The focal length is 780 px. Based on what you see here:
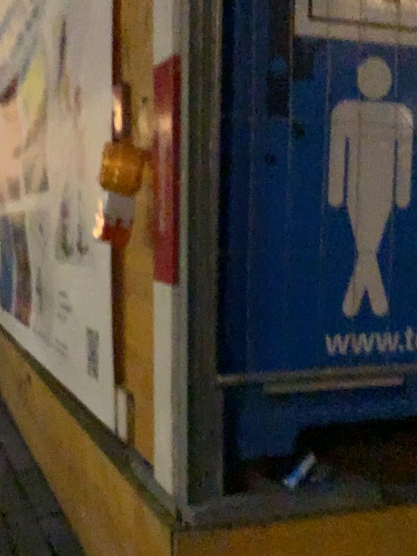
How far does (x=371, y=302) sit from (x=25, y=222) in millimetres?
2288

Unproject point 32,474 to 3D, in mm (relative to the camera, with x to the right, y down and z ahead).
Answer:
(-795, 885, 3456)

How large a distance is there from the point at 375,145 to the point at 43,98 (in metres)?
1.77

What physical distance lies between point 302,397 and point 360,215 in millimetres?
483

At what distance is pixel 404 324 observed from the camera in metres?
2.06

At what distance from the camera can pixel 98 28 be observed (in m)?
2.41

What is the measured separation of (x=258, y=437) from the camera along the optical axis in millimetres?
1961

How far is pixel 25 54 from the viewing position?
3786 millimetres

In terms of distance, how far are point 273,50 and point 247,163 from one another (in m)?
0.27

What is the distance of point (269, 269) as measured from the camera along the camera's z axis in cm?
189

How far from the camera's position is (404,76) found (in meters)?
2.00

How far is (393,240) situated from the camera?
2031 mm

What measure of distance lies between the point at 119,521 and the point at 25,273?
200 cm

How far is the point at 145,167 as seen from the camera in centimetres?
191

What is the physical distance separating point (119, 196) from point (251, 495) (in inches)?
31.9

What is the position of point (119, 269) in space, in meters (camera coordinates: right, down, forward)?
(-0.25, -0.02, 2.23)

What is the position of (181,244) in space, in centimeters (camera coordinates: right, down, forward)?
(-6, -8, 175)

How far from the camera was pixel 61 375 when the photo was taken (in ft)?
9.76
